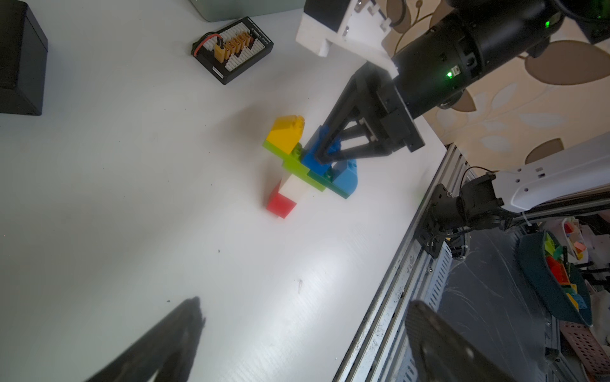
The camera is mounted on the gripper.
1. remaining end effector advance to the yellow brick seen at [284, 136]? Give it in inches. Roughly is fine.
7 in
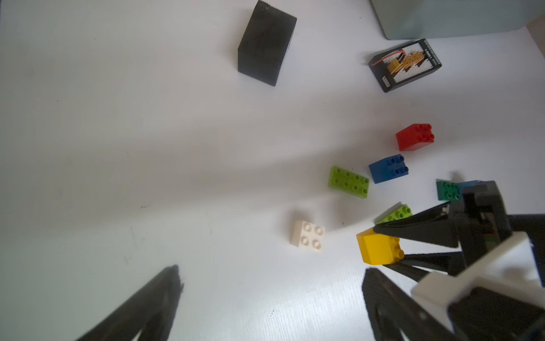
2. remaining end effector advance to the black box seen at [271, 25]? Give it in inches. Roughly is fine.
12 in
